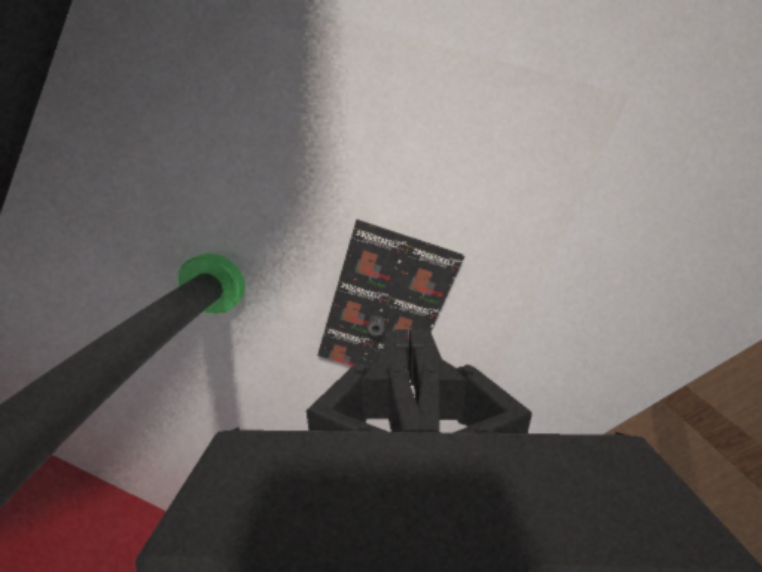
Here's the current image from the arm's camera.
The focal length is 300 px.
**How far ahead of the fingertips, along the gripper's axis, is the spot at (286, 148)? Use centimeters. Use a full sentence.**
Ignoring sideways offset, the spot at (286, 148) is ahead of the fingertips along the gripper's axis by 27.9 cm.

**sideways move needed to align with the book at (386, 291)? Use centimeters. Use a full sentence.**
To line the gripper up with the book at (386, 291), it needs to move 1.3 cm to the left.

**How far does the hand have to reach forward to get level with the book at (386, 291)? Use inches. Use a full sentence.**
Ignoring sideways offset, the book at (386, 291) is ahead of the fingertips along the gripper's axis by 10.5 in.

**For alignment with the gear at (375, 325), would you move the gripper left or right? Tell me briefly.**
The gear at (375, 325) is positioned to the gripper's left.

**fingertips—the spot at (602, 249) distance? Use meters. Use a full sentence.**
Distance from the claw tips to the spot at (602, 249) is estimated at 0.391 m.

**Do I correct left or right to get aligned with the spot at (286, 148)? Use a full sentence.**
The lateral correction needed for the spot at (286, 148) is to the left.

